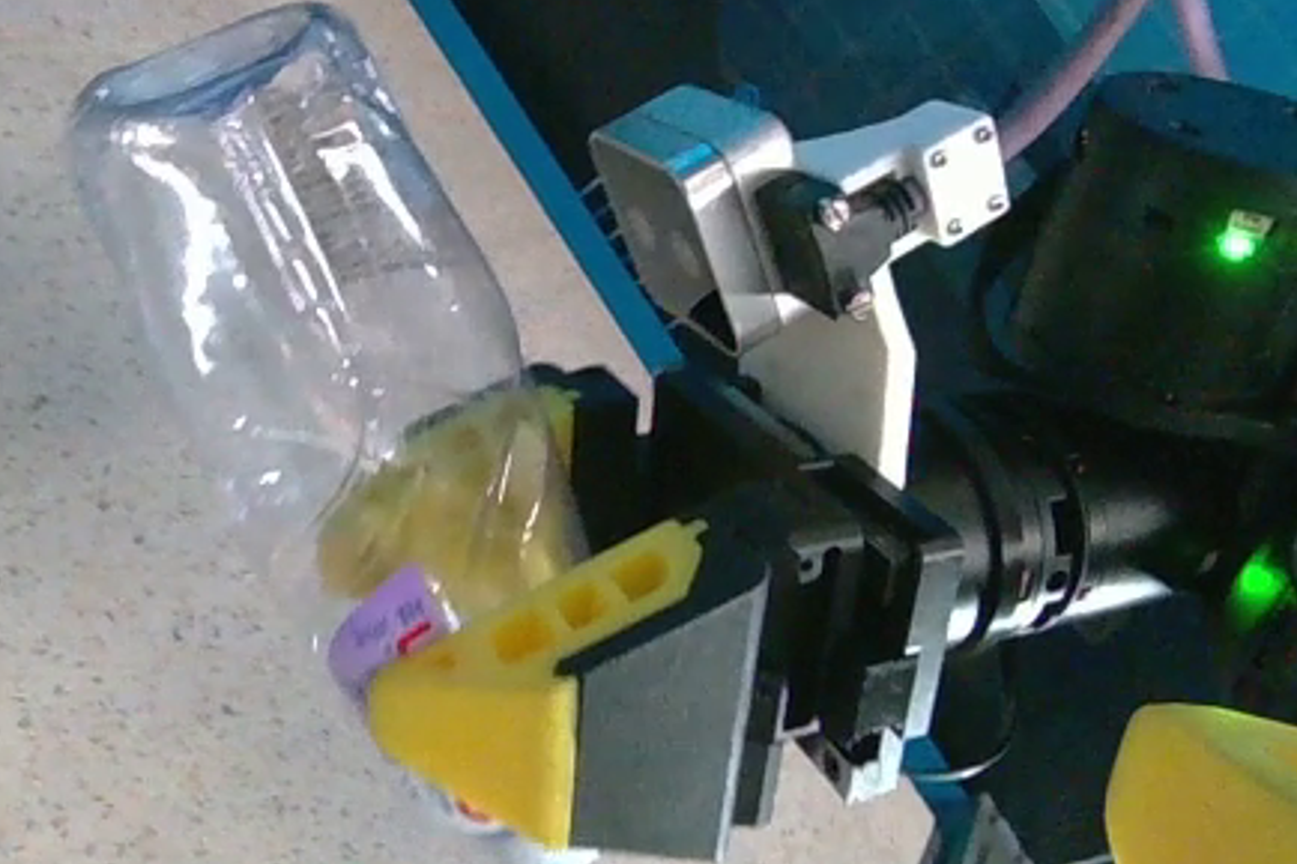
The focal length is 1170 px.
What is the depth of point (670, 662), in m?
0.189
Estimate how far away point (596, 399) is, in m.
0.256
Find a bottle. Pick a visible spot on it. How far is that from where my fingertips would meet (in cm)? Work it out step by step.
Where the fingertips would meet: pixel (535, 760), depth: about 9.3 cm
Bottle: pixel (318, 297), depth: about 18.7 cm
Forward = object depth - fingertip depth = 18.7 - 9.3 = 9.4 cm
Right of the fingertips: about -3.4 cm
Down from the fingertips: about -4.0 cm
Straight-line distance = sqrt(forward^2 + right^2 + down^2) = sqrt(9.4^2 + (-3.4)^2 + (-4.0)^2) = 10.8 cm
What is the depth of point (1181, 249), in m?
0.220
